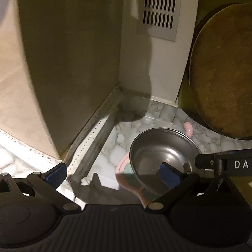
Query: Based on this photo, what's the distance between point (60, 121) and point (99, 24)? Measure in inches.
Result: 5.9 inches
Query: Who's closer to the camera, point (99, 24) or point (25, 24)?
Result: Point (25, 24)
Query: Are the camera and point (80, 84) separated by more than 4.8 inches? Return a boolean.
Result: True
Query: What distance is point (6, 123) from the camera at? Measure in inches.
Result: 6.9 inches
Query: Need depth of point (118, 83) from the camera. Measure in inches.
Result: 13.8 inches
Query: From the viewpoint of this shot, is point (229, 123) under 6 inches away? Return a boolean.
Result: False
